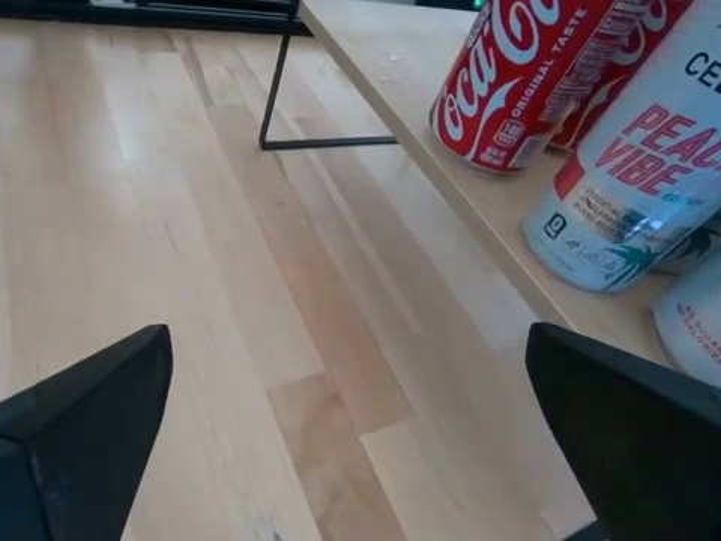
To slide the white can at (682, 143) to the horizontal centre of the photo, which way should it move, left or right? Left.
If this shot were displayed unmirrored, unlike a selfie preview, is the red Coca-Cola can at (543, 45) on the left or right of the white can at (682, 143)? Left.
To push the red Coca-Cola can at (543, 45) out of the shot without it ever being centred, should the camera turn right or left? Left.
